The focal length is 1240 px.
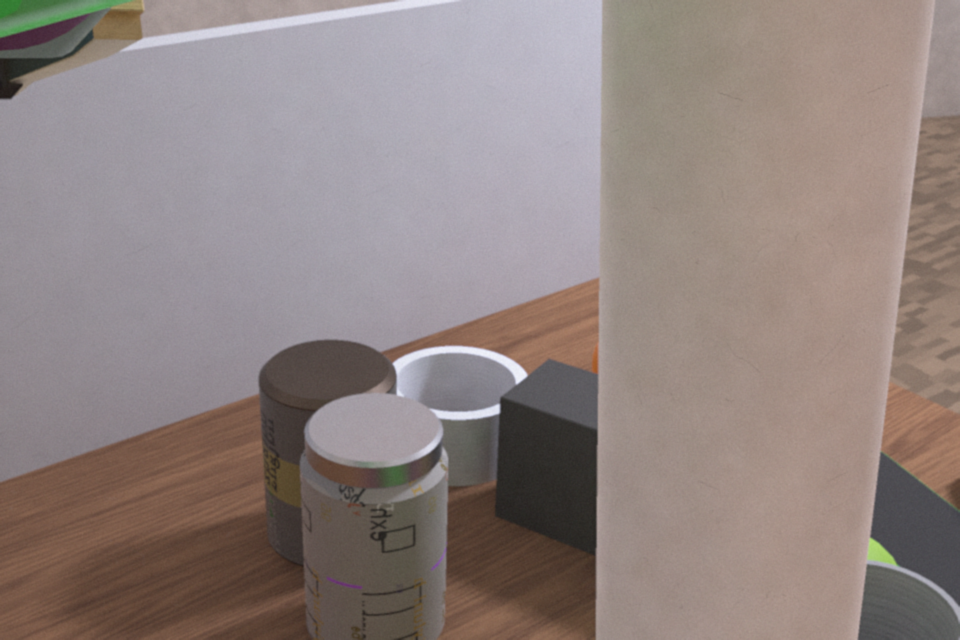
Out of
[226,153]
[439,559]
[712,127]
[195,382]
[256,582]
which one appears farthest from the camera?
[195,382]

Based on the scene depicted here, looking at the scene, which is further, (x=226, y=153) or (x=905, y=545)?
(x=226, y=153)

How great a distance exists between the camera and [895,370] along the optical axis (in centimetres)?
287.4

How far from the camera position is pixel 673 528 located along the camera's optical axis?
345mm

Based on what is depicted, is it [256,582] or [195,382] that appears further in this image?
[195,382]

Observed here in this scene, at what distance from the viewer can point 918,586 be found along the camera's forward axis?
0.533 m

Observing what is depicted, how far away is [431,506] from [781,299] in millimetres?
312

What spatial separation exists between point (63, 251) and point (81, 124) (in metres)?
0.076

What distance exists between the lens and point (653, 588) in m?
0.357

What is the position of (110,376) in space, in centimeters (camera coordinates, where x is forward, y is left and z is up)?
(77.7, 23.1, -3.5)

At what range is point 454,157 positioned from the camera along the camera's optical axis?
893mm

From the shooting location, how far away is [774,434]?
324 mm

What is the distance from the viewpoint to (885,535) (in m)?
0.720

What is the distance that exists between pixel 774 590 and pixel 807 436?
0.049 meters

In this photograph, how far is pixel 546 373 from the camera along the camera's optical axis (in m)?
0.726

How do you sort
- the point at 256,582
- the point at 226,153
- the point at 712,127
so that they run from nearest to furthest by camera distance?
the point at 712,127 → the point at 256,582 → the point at 226,153

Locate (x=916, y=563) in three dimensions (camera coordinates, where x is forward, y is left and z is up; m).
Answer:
(0.697, -0.245, -0.136)

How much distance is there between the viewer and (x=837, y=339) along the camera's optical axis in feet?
1.036

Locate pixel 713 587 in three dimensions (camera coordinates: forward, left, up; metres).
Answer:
(0.346, -0.065, -0.074)

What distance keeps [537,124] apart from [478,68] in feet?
0.258

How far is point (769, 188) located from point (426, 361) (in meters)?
0.534

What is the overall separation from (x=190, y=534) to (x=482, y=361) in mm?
219

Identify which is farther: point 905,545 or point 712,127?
point 905,545
